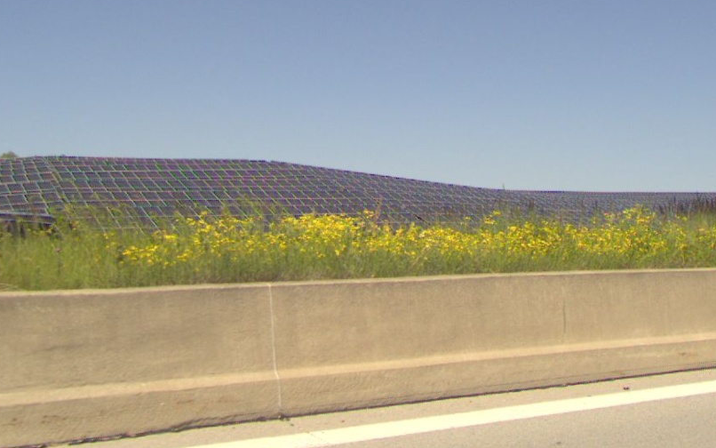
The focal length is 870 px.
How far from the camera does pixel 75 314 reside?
5596mm

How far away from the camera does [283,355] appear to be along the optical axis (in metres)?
6.24

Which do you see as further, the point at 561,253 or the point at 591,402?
the point at 561,253

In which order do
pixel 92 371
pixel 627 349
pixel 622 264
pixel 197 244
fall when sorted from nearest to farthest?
pixel 92 371
pixel 197 244
pixel 627 349
pixel 622 264

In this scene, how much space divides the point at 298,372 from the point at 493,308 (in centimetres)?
189

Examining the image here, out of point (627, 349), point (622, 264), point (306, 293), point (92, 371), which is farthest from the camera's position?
point (622, 264)

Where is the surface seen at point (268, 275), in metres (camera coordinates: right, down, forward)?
(-0.67, 0.37, 6.53)

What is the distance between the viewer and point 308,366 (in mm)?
6331

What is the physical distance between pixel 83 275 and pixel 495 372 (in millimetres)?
3311

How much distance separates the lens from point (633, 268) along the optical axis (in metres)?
8.19

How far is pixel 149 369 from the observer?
5769 millimetres

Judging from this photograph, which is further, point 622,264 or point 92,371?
point 622,264

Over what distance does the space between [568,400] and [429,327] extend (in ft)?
3.87

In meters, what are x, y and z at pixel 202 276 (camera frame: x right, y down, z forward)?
(-1.13, 0.36, 6.38)

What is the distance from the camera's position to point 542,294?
756 cm

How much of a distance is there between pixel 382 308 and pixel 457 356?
0.76 meters

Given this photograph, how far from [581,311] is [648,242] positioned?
57.9 inches

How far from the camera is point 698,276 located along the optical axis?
8.67 metres

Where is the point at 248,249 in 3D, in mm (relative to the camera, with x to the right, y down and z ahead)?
(-843, 182, 6723)

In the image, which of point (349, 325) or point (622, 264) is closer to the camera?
point (349, 325)

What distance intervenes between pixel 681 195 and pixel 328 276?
7.58 metres

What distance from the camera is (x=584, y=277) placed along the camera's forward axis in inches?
309

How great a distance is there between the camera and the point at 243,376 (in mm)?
6066
